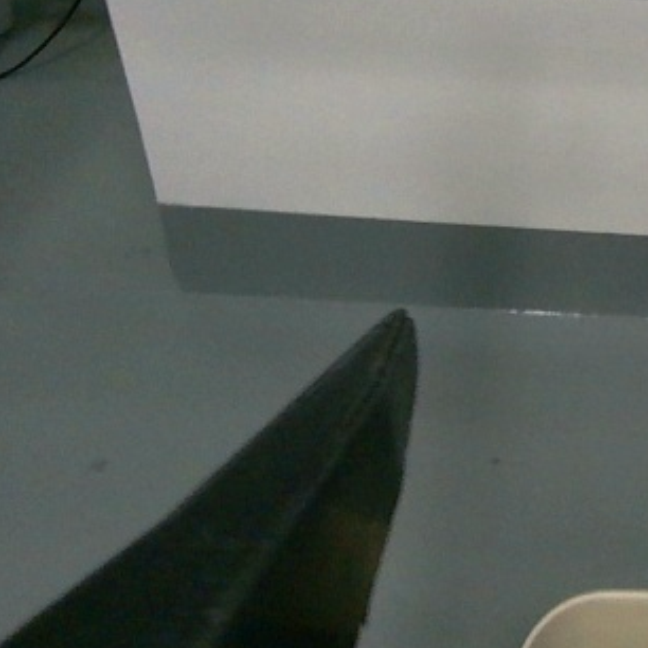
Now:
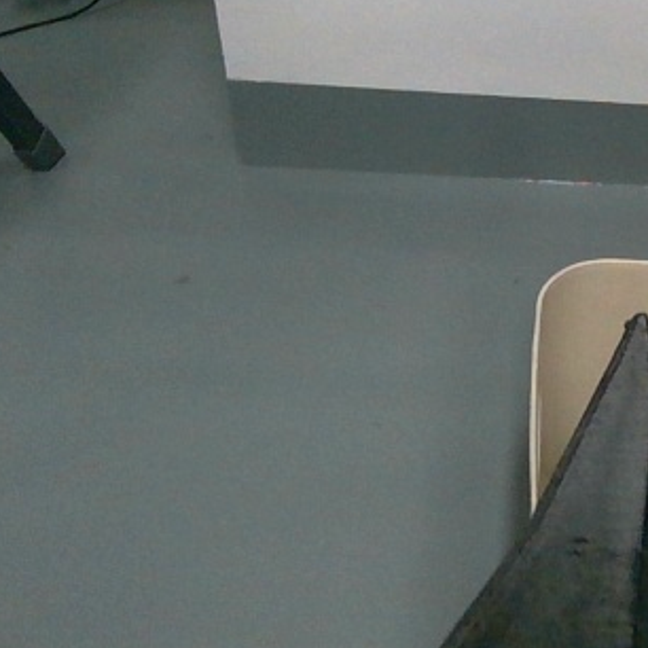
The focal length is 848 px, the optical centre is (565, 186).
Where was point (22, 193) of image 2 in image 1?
out of view
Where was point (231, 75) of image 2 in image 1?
[161, 198]
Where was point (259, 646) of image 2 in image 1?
out of view
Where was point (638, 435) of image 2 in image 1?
on the gripper
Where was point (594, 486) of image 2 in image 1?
on the gripper
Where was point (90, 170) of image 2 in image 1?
out of view
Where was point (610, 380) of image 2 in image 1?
on the gripper
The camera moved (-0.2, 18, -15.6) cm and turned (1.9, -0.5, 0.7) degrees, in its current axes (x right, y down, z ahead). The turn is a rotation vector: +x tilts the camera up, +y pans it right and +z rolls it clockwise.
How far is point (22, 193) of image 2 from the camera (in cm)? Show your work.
In image 1: out of view, so can't triangulate
Depth ≈ 101.3 cm
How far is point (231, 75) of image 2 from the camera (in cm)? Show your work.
In image 1: (161, 198)
Lens distortion: small
Corrected for the turn = (161, 198) rotated by (-1.9, 0.5, -0.7) degrees = (170, 231)
Shift in y = 231 - 75 = 156 px
Pixels from centre = 231 - 186 = 45 px
Depth = (focal length · move down - pixels from centre · move ahead) / shift = (848 · 18 - 45 · (-15.6)) / 156 = (15264 - (-702)) / 156 = 15966 / 156 = 102.3 cm
